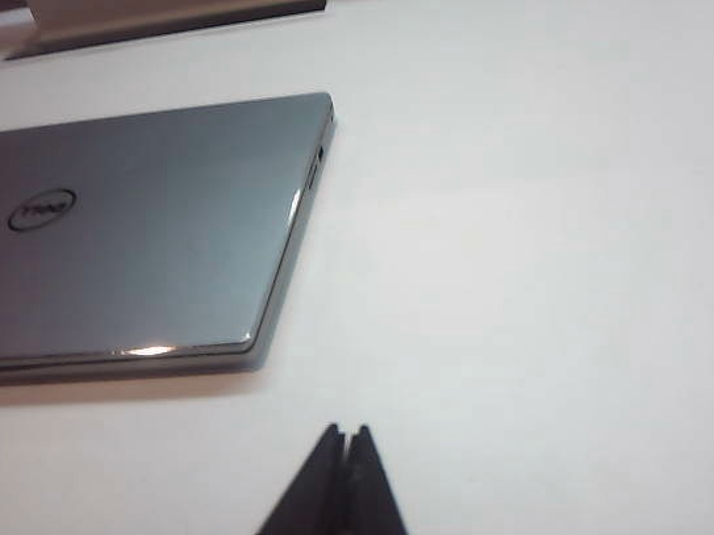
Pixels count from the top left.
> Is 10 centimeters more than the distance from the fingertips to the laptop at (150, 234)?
nope
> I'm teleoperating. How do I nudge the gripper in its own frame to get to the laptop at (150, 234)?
left 13.4 centimeters / down 9.6 centimeters / forward 20.7 centimeters
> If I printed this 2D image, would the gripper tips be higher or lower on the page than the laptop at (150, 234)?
lower
